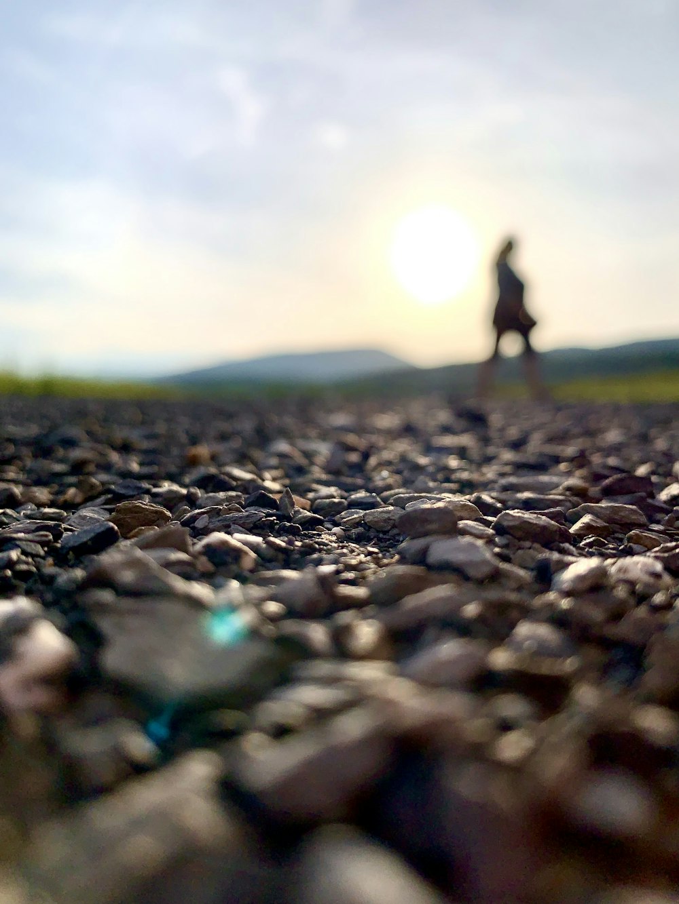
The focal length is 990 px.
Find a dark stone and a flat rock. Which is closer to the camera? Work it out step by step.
Dark stone: at (91, 539), depth ~ 21.7 cm
Flat rock: at (610, 513), depth ~ 24.9 cm
Depths: 21.7 < 24.9
Answer: dark stone
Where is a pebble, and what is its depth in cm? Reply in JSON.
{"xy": [463, 557], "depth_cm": 20.1}
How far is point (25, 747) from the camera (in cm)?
15.0
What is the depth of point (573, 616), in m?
0.18
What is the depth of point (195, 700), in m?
0.16
